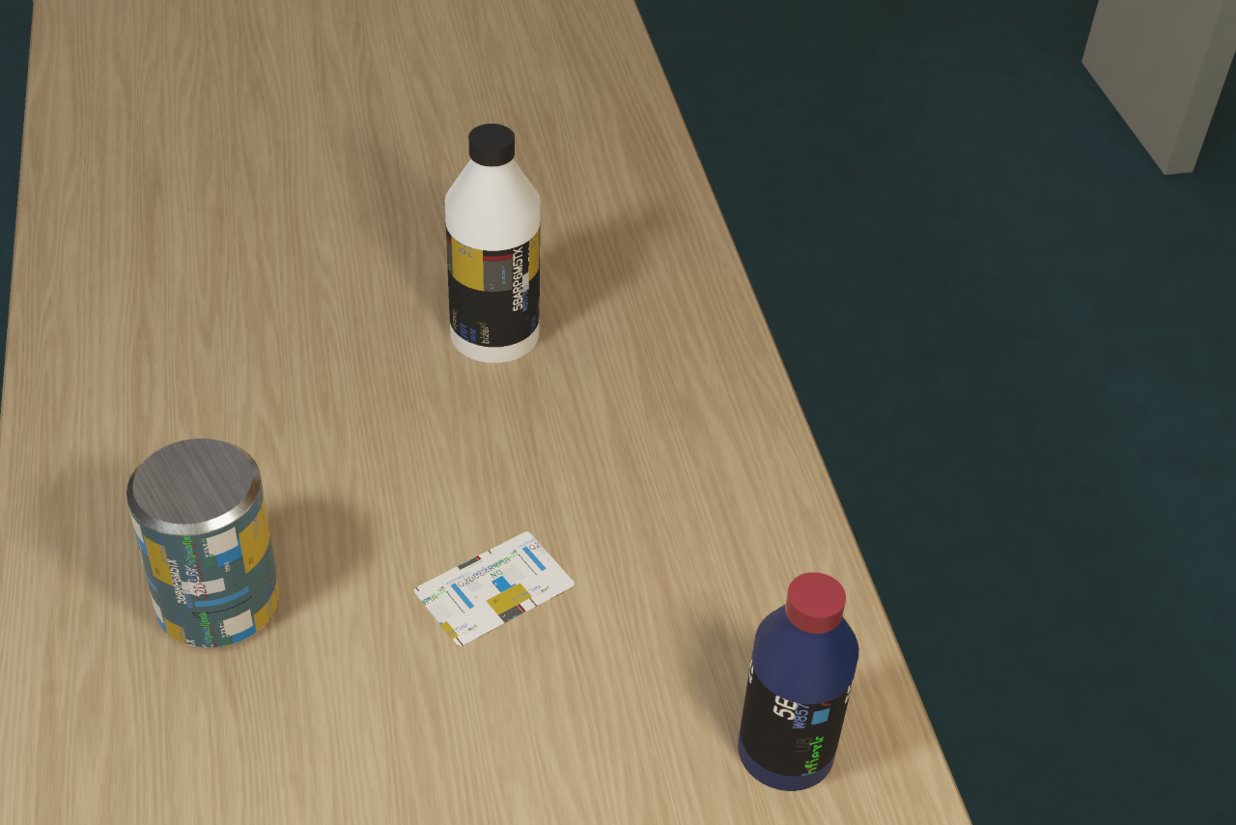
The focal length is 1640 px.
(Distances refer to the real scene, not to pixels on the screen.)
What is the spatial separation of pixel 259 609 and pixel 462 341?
0.272 m

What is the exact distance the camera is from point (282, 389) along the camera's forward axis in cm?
113.2

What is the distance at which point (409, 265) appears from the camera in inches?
48.56

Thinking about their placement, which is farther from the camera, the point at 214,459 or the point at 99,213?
the point at 99,213

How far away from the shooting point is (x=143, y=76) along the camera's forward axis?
1.397 metres

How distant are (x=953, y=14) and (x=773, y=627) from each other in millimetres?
2517

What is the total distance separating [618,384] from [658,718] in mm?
281

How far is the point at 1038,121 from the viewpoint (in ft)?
9.528

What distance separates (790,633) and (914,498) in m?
1.427

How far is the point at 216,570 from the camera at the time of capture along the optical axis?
36.32 inches

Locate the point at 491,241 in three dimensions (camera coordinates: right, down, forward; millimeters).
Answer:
(-83, -113, 1084)

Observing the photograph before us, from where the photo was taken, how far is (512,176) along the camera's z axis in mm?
1074

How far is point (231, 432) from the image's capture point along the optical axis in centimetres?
110.1

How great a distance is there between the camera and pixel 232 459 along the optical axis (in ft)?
3.061

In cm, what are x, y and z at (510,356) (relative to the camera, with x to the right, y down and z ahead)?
(-7.6, -3.9, 116.0)

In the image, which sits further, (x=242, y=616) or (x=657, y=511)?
(x=657, y=511)

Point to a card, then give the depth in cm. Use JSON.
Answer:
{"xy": [493, 588], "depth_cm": 101.3}
